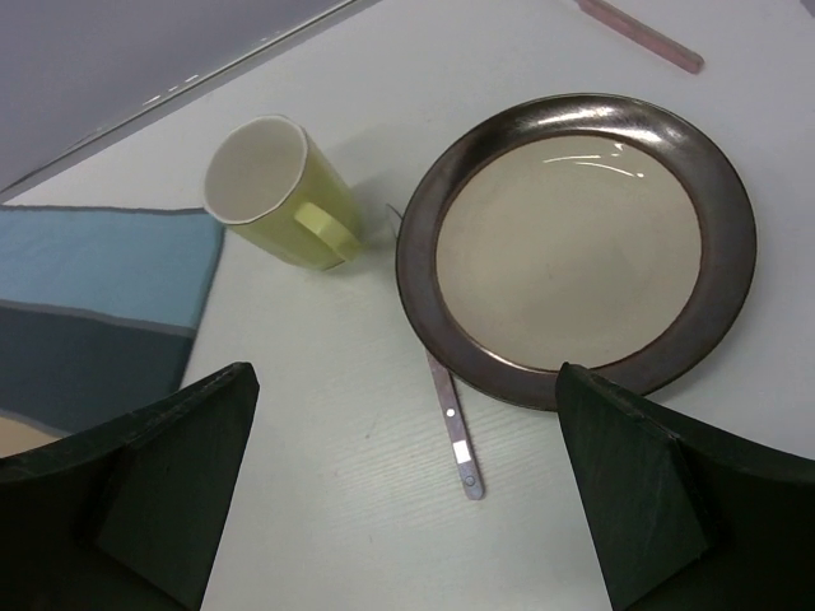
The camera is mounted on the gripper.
Horizontally, does moving the gripper right lead away from the mug located at <273, 191>? -> yes
Would the gripper be moving away from the plate located at <580, 242> if it shifted to the right? -> no
From the camera's view, does the pink utensil located at <455, 438> sit left or right of the gripper? -> right
